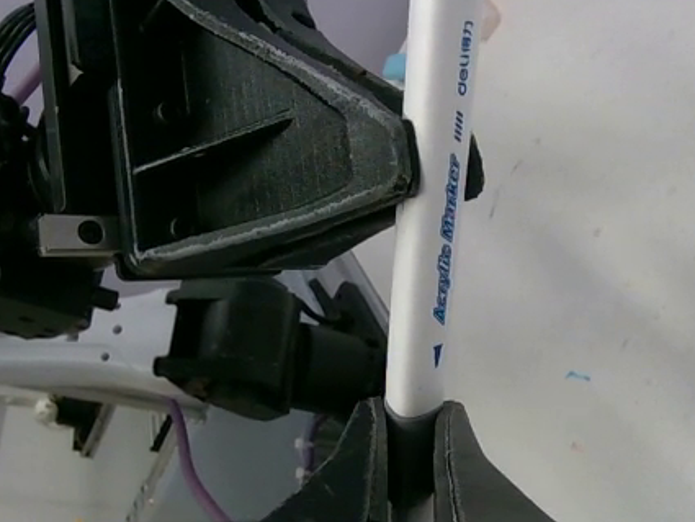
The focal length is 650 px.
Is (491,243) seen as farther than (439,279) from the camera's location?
Yes

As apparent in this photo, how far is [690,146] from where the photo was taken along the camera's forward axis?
305 millimetres

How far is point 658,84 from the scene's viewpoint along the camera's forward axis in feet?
1.100

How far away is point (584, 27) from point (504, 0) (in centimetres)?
10.9

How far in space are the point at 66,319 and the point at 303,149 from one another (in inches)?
6.95

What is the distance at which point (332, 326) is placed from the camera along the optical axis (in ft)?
1.807

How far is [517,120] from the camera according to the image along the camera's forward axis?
0.434 meters

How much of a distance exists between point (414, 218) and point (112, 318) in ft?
1.144

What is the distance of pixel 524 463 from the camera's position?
337 mm

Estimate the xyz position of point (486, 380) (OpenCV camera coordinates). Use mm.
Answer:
(85, 73, 384)

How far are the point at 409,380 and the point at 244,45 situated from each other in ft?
0.262

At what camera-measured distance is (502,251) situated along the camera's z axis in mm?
407

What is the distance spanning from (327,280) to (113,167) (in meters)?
0.426

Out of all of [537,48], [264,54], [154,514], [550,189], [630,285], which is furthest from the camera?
[154,514]

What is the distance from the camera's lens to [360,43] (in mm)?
657

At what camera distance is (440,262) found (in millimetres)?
121

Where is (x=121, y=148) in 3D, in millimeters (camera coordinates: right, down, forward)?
(-54, -27, 164)

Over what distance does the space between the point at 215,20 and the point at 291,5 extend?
0.128 ft

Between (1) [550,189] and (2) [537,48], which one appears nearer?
(1) [550,189]

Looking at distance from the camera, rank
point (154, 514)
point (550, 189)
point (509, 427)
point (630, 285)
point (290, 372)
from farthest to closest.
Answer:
point (154, 514) > point (290, 372) > point (550, 189) > point (509, 427) > point (630, 285)

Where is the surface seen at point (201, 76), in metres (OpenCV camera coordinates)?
(-0.035, -0.044, 0.162)

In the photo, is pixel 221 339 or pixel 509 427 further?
pixel 221 339

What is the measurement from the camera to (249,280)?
1.370 ft
